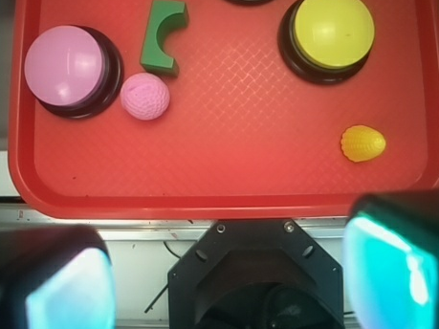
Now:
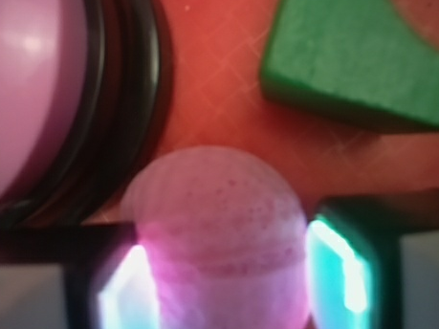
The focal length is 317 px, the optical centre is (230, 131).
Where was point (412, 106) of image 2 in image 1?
[166, 63]
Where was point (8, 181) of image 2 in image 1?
[91, 85]
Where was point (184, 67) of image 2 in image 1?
[127, 64]
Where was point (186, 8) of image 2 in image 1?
[127, 48]
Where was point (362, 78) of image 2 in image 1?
[157, 59]
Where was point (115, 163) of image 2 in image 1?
[111, 88]
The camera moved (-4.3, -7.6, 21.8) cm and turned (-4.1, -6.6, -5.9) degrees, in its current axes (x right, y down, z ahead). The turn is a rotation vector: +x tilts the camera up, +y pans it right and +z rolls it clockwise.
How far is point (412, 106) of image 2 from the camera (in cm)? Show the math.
In image 1: (166, 63)
Lens distortion: too large to triangulate
Depth by eye ≈ 4.5 cm
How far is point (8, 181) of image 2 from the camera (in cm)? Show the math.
In image 1: (91, 85)
Lens distortion: too large to triangulate
Depth by eye ≈ 5.1 cm
